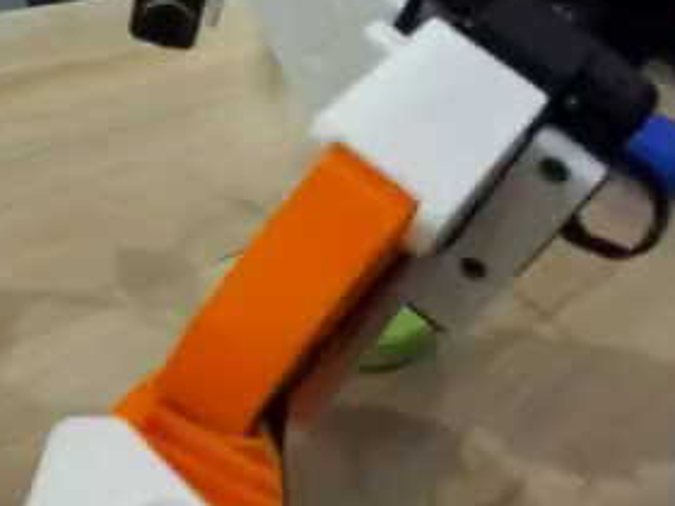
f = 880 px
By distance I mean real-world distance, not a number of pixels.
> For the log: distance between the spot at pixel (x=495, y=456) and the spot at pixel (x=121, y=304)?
7.4 in
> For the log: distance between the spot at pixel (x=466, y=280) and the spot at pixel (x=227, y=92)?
16.6 in
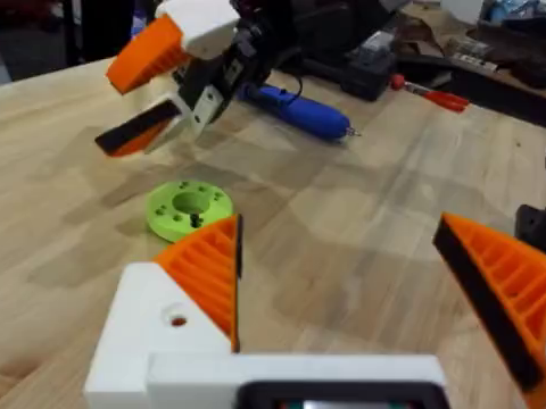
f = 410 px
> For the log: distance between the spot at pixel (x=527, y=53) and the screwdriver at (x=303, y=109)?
58.3 in
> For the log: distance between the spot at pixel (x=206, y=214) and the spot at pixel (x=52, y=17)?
116.4 in
